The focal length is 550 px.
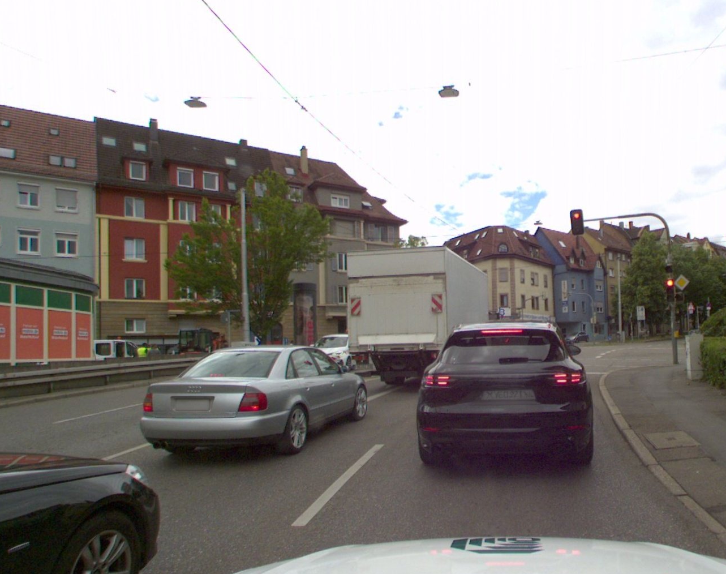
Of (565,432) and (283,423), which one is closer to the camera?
(565,432)

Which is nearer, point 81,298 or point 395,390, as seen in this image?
point 395,390

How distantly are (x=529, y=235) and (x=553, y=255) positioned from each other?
4556 mm

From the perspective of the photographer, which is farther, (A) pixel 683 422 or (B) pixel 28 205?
(B) pixel 28 205

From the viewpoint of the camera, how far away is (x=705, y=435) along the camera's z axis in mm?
6007

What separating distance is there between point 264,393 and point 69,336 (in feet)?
51.7

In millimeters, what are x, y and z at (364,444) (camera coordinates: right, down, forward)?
(80, 2109, 7515)

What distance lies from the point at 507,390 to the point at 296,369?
3.27 metres

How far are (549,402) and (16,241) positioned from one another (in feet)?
163

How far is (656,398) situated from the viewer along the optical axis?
30.2 feet

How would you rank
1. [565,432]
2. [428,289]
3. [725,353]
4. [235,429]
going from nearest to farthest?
[565,432], [235,429], [725,353], [428,289]

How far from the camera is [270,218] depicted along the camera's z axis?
2971 centimetres

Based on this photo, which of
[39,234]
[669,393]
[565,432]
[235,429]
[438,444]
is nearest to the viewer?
[565,432]

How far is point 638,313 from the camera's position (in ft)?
189

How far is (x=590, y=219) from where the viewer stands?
21.2 metres

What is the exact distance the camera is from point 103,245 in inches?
1942

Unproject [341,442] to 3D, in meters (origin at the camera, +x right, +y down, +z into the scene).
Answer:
(-0.23, 2.15, 7.80)

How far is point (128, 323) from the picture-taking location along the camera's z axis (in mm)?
49874

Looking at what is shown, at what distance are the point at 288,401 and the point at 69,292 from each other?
15.7 metres

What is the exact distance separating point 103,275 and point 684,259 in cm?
6121

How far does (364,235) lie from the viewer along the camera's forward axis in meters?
58.2

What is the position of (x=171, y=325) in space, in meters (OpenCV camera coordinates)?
(-15.06, 3.39, 50.41)

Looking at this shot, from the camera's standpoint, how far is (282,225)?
33.4 meters
